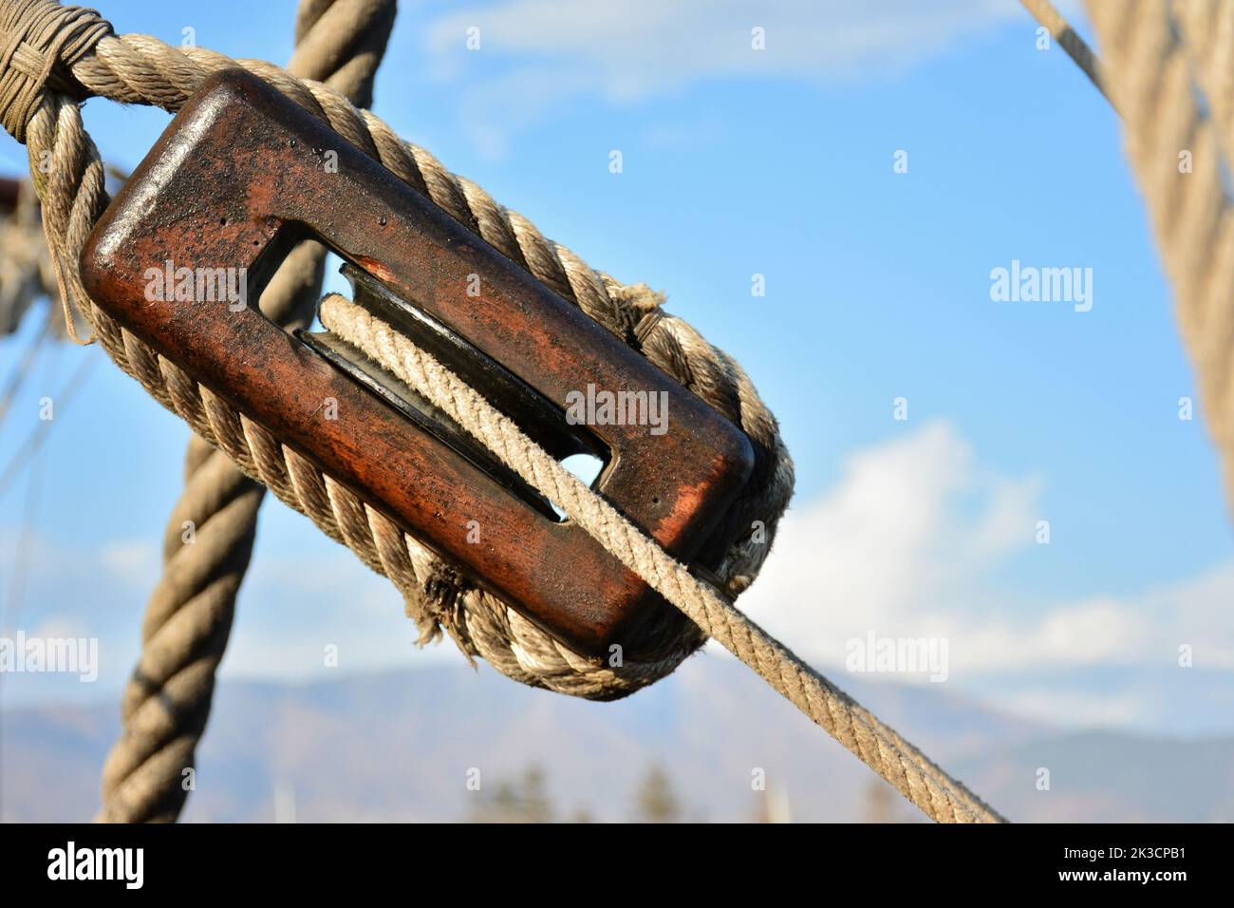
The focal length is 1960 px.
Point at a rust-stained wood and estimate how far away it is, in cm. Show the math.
Position in the image: (373, 441)
Endpoints: (146, 160), (694, 555)
Apparent span = √((694 - 146)² + (555 - 160)²) = 676 px
Actual span ≈ 21.0 cm
Depth = focal length × actual span / apparent span = 1960 × 21.0 / 676 = 60.9 cm
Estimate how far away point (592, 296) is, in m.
0.635
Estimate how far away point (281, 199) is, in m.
0.613
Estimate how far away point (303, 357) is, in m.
0.612
